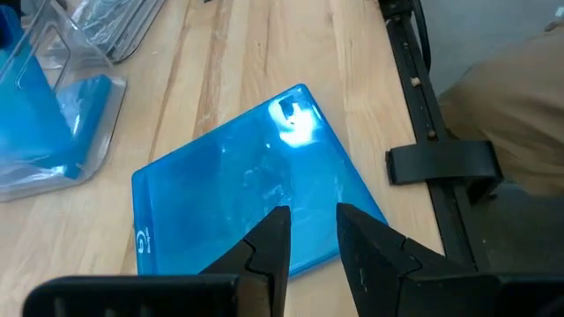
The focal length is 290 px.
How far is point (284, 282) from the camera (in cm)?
8.2
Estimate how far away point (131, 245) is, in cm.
23.8
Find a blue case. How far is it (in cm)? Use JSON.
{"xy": [269, 162], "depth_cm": 21.2}
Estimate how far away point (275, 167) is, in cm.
20.8
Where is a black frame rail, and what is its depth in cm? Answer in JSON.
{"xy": [447, 162], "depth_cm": 17.8}
